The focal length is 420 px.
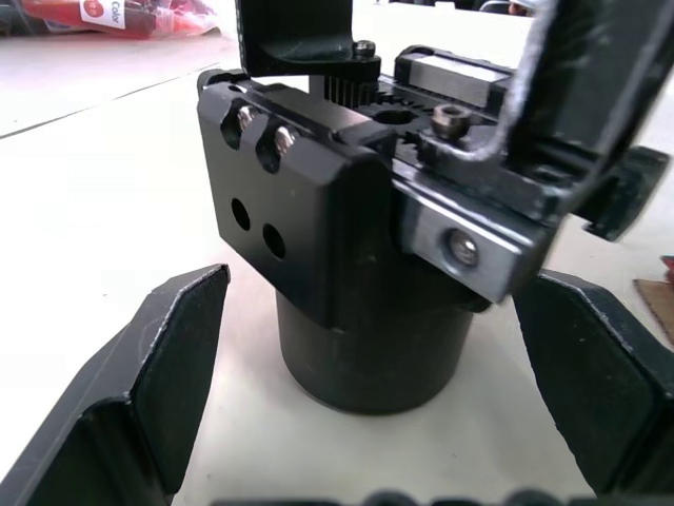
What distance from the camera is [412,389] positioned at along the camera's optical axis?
94 mm

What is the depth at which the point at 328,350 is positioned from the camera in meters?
0.088

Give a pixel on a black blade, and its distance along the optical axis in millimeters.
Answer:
[295, 31], 78 millimeters

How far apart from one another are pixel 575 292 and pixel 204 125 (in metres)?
0.074

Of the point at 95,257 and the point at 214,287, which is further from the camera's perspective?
the point at 95,257

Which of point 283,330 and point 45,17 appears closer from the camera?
point 283,330

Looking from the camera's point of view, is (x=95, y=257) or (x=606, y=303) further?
(x=95, y=257)

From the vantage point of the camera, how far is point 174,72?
0.301m

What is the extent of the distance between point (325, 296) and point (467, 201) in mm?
26

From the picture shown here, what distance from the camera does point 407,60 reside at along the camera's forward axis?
0.083 metres

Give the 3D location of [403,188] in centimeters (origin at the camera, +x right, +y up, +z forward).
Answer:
(1.0, 0.9, 6.1)

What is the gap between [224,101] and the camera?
70mm

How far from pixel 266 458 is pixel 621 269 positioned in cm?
13.1

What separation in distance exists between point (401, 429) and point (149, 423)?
5.8 cm

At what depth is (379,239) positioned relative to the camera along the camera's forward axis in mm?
64

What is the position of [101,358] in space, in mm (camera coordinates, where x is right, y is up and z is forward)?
(-36, -16, 63)

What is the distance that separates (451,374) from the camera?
0.105 m

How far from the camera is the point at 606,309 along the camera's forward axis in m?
0.070
